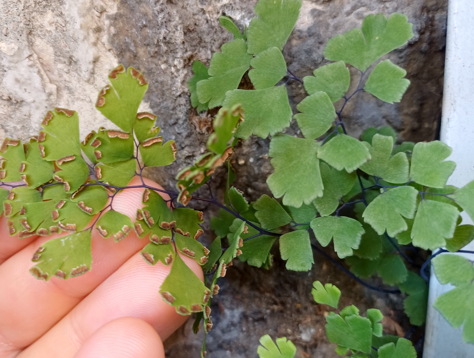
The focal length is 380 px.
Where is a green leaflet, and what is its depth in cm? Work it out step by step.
Position in the image: (370, 40)
Edges: (326, 58), (411, 23)
Size in the image = sqrt((411 - 326)^2 + (58 - 23)^2) = 92 px
Physical size: about 1.8 cm
Depth = focal length * physical size / size in the image = 380 * 1.8 / 92 = 7.4 cm
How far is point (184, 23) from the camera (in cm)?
9.3
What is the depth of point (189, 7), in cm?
9.3
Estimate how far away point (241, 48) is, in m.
0.082
